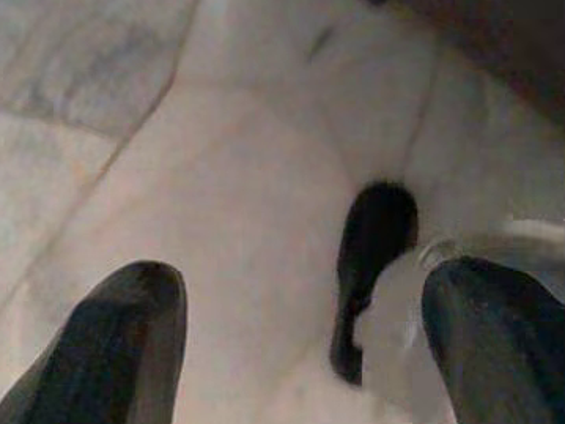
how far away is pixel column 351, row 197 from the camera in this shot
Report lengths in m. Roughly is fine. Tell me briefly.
From the lens, pixel column 351, row 197 is about 0.64 m away.
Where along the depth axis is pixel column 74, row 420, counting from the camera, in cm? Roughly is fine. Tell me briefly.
From where the picture was taken, pixel column 74, row 420 is about 6 cm away.
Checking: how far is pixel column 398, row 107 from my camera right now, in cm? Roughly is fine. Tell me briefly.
Pixel column 398, row 107 is at a depth of 64 cm.
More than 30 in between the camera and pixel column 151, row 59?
No
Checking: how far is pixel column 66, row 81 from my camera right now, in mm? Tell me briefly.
The depth of pixel column 66, row 81 is 639 mm.
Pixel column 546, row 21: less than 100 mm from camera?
No
